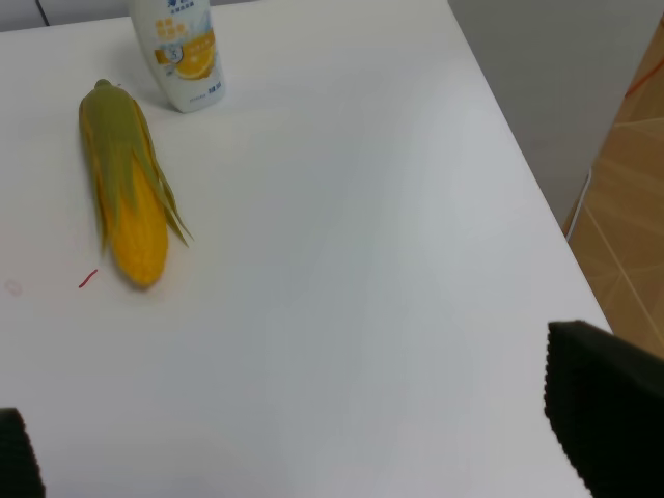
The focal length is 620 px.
How much distance separates the camera from the corn cob? A rough figure will do. Answer: About 16 inches
Which is at a greater distance from the camera, the point at 491,398 or the point at 604,272? Answer: The point at 604,272
Camera distance of the point at 112,236? A rough figure will do. Answer: About 16 inches
